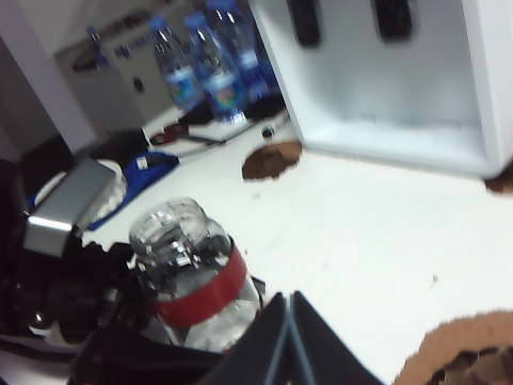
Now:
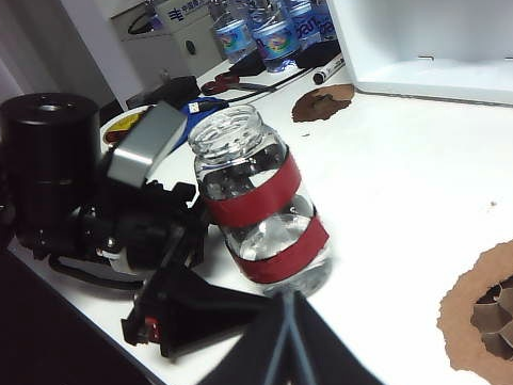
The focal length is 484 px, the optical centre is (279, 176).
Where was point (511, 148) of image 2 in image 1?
[449, 217]
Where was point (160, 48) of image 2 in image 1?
[107, 85]
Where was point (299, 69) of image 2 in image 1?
[248, 122]
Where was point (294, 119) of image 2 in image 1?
[244, 177]
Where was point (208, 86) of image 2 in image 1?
[157, 139]
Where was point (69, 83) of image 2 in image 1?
[11, 118]
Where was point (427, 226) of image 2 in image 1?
[374, 302]
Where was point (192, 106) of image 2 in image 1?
[140, 161]
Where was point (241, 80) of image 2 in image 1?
[191, 131]
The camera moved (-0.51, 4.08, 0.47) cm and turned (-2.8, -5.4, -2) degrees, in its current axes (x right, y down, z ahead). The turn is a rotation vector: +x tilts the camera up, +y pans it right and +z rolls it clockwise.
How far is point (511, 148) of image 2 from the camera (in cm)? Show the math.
In image 1: (449, 217)
Lens distortion: small
Without the rotation = (449, 217) rotated by (2.8, 5.4, 2) degrees = (500, 201)
Disparity in y = 201 - 148 = 53 px
Pixels from centre = 201 - 176 = 25 px
Depth = (focal length × move down - pixels from centre × move ahead) / disparity = (484 × 4.08 - 25 × 0.47) / 53 = (1974.72 - 11.75) / 53 = 1962.97 / 53 = 37.0 cm
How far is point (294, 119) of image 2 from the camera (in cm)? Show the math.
In image 1: (244, 177)
Lens distortion: small
Without the rotation = (244, 177) rotated by (2.8, 5.4, 2) degrees = (290, 153)
Disparity in y = 153 - 119 = 34 px
Pixels from centre = 153 - 176 = -23 px
Depth = (focal length × move down - pixels from centre × move ahead) / disparity = (484 × 4.08 - (-23) × 0.47) / 34 = (1974.72 - (-10.81)) / 34 = 1985.53 / 34 = 58.4 cm
